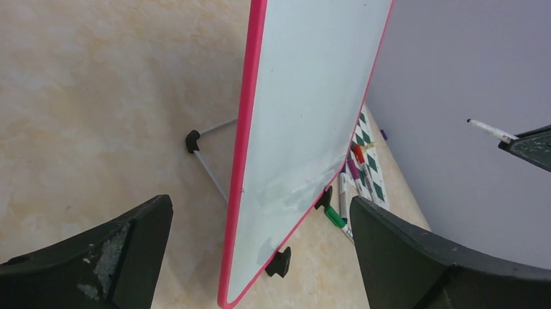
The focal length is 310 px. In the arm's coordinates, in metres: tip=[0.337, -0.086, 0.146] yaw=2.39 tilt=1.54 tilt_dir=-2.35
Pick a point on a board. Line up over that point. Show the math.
Board: at (315, 34)
Where the gripper would land: (136, 273)
Gap right in the image ≈ 0.014 m
Gap up in the image ≈ 0.118 m
Image right, in the arm's axes = (cos(yaw), sin(yaw)) = (cos(2.39), sin(2.39)) = (-0.731, 0.683)
Image up, in the arm's axes = (-sin(yaw), cos(yaw)) = (-0.683, -0.731)
Move = gap right × image right + gap up × image up = 0.014 × (-0.731, 0.683) + 0.118 × (-0.683, -0.731) = (-0.091, -0.077) m
Goal = tip + move = (0.337, -0.086) + (-0.091, -0.077) = (0.246, -0.163) m
Length of the move = √((-0.091)² + (-0.077)²) = 0.119 m
Lined up to begin with (within 0.02 m)? 0.119 ≥ 0.02, so no
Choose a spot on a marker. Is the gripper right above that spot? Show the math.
Marker: at (495, 132)
Where the gripper would land: (136, 273)
Gap right in the image ≈ 0.281 m
Gap up in the image ≈ 0.165 m
Image right, in the arm's axes = (cos(yaw), sin(yaw)) = (cos(2.39), sin(2.39)) = (-0.731, 0.683)
Image up, in the arm's axes = (-sin(yaw), cos(yaw)) = (-0.683, -0.731)
Move = gap right × image right + gap up × image up = 0.281 × (-0.731, 0.683) + 0.165 × (-0.683, -0.731) = (-0.318, 0.071) m
Goal = tip + move = (0.337, -0.086) + (-0.318, 0.071) = (0.019, -0.015) m
Length of the move = √((-0.318)² + 0.071²) = 0.326 m
Lined up (within 0.02 m)? 0.326 ≥ 0.02, so no
